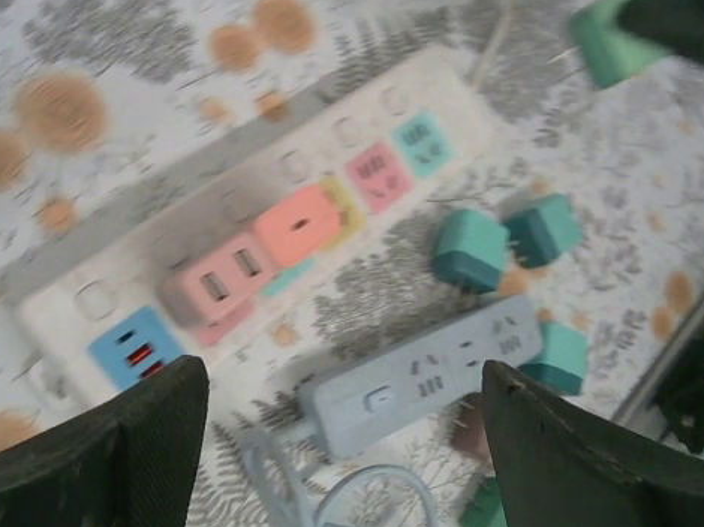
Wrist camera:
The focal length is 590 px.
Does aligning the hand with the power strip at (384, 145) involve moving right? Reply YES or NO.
YES
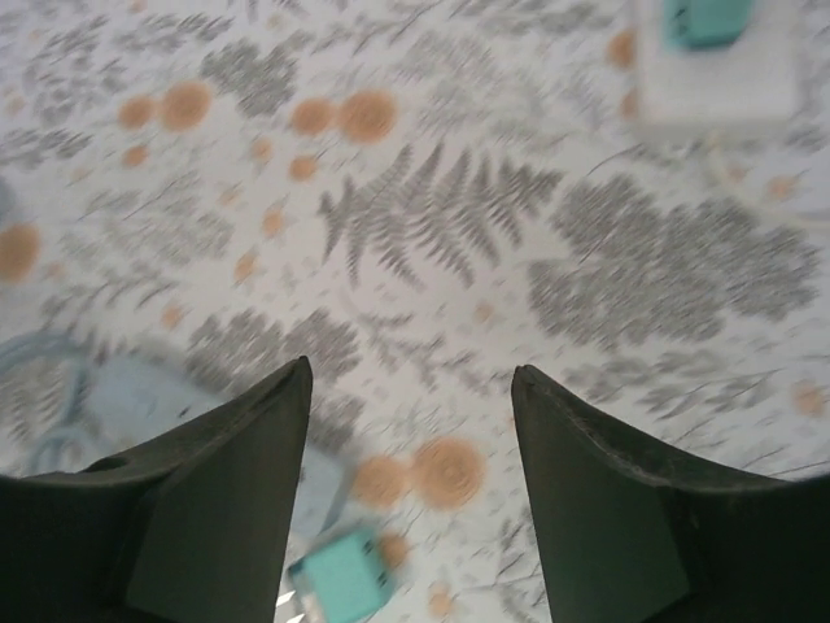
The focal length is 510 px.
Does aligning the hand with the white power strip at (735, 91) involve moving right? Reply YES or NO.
YES
